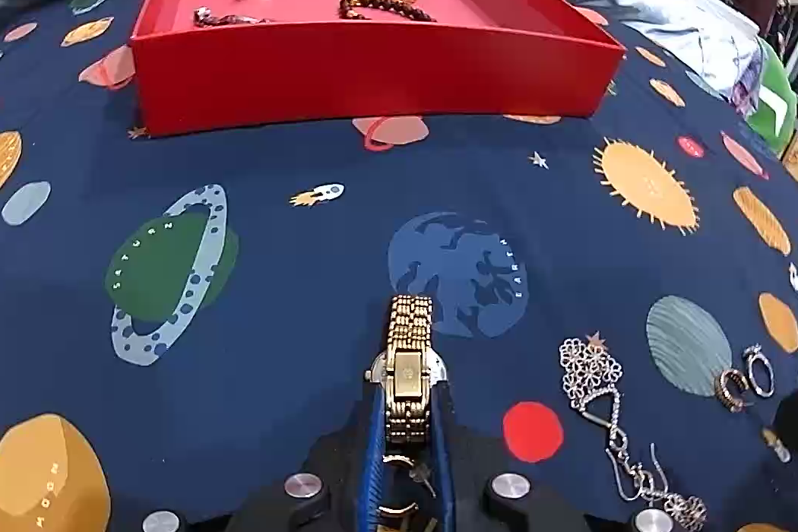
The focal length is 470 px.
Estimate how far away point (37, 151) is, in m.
0.159
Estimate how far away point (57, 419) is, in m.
0.102
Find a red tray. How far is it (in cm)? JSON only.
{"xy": [509, 45], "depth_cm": 19.4}
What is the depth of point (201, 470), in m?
0.106
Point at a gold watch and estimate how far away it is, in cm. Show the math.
Pixel: (407, 368)
Endpoints: (375, 360), (439, 380)
Size in pixels = sqrt((439 - 375)**2 + (380 - 360)**2) = 67 px
True size ~ 1.9 cm
Distance = focal length * true size / size in pixels = 470 * 1.9 / 67 = 13.3 cm
